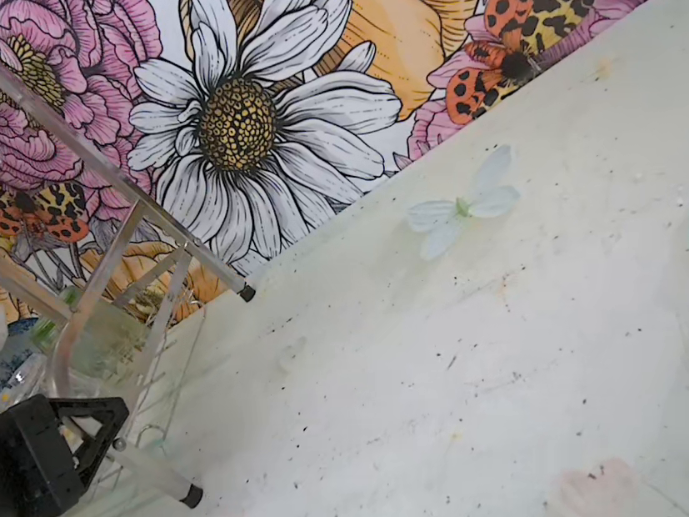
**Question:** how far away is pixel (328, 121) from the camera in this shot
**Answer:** ~23 in

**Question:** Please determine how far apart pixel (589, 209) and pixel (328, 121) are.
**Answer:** ~12 in

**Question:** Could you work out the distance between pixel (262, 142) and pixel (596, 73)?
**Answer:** ~13 in

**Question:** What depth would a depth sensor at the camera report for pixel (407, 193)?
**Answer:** ~21 in

